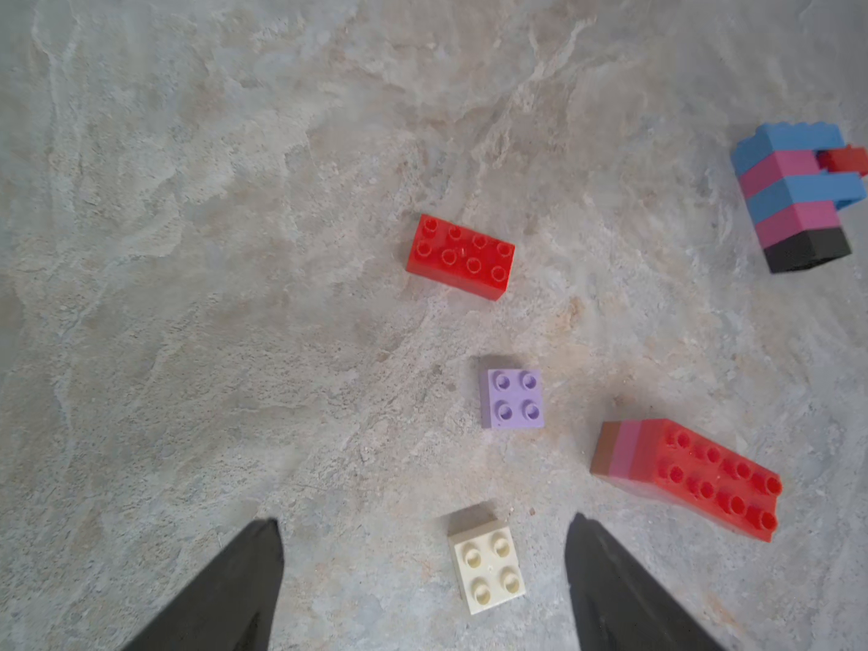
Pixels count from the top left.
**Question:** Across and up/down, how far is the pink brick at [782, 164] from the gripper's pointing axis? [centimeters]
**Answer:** 24.8 cm right / 3.8 cm up

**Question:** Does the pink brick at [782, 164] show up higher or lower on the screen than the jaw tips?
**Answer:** higher

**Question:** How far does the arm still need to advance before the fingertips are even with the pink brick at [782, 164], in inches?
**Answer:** 9.1 in

